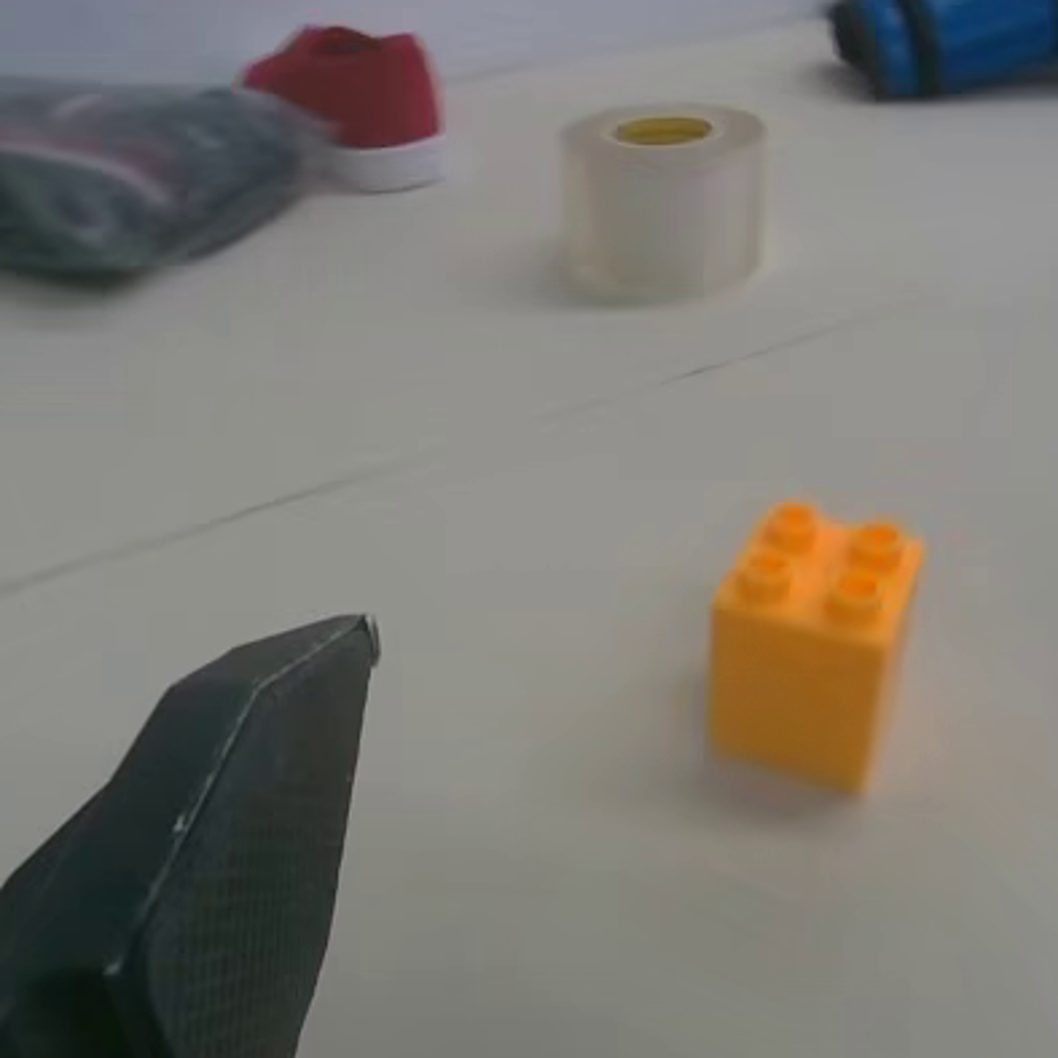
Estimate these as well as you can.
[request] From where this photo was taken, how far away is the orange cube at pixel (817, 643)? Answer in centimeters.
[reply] approx. 17.9cm
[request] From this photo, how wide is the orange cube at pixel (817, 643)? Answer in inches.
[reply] approx. 1.3in
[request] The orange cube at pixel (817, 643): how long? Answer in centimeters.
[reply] approx. 4.8cm
